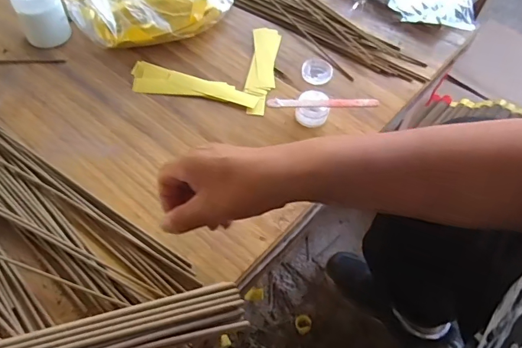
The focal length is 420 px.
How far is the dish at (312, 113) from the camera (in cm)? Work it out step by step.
Edges: (312, 89), (312, 128)
Physical span ≈ 4.4 cm
Span in pixels = 128 - 89 = 39 px
Depth = focal length · physical span / span in pixels = 420 · 4.4 / 39 = 47.4 cm
